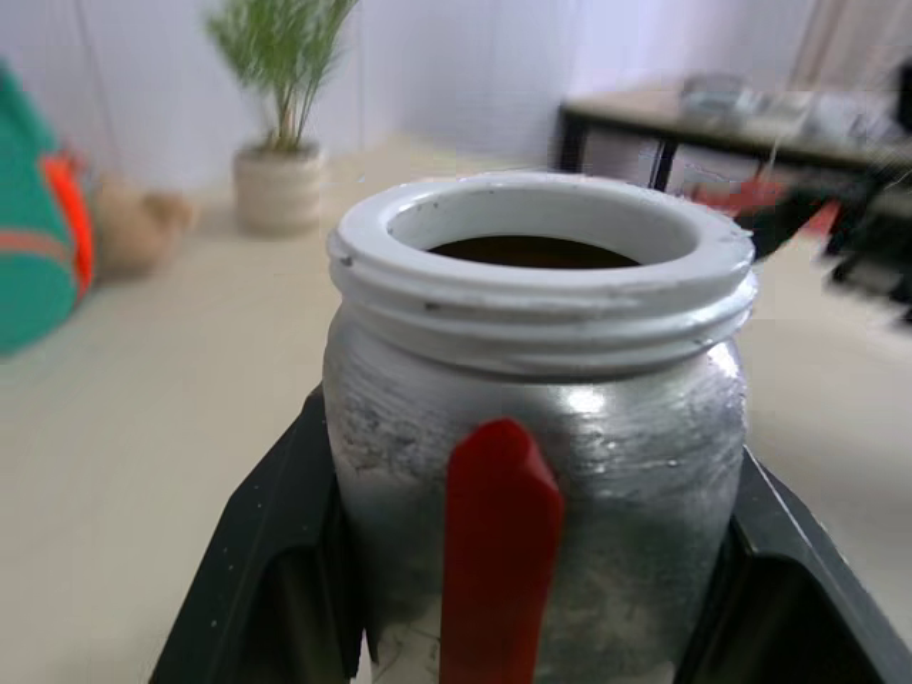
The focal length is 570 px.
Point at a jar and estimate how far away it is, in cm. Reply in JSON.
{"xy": [613, 362], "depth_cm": 5.3}
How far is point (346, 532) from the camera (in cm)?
6.4
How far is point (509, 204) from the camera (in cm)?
7.3
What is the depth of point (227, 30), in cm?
52.8
